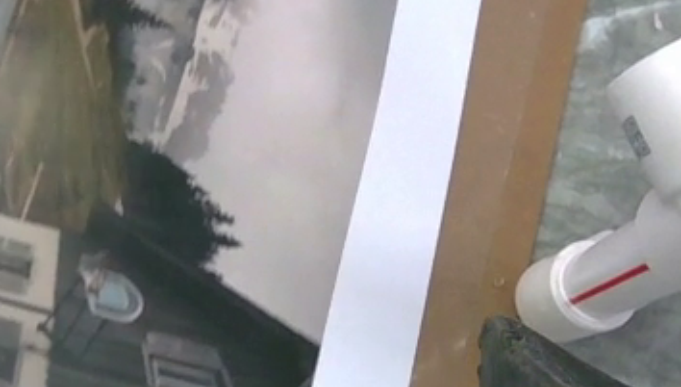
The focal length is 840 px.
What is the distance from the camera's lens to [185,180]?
0.348 m

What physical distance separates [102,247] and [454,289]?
14.6 centimetres

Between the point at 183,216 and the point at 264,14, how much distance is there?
0.331 ft

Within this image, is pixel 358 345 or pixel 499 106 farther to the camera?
pixel 499 106

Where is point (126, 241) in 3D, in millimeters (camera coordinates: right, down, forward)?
(-88, 20, 337)

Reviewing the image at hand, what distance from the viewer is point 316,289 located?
0.345m

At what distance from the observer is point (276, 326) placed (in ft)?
1.109

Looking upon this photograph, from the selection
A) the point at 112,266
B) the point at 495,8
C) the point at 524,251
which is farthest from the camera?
the point at 495,8

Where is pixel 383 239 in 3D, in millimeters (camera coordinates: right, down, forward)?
(17, 20, 355)

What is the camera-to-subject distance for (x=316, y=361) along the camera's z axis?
0.336 m

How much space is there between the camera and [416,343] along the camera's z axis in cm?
34.3

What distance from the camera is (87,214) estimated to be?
329 millimetres

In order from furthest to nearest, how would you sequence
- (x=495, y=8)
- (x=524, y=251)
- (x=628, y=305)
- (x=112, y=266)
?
(x=495, y=8), (x=524, y=251), (x=112, y=266), (x=628, y=305)

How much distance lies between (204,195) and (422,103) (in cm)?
10.5

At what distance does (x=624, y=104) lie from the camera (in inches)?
8.44

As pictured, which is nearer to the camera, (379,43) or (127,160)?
(127,160)

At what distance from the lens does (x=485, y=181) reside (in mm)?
369

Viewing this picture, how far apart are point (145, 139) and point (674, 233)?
20.7cm

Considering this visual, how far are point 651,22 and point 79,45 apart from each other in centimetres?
26.1

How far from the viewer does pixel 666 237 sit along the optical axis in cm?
21.9

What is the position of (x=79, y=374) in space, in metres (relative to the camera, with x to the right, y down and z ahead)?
(-0.104, 0.072, 0.321)

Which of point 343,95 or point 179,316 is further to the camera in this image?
point 343,95

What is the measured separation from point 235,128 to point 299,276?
7.1cm
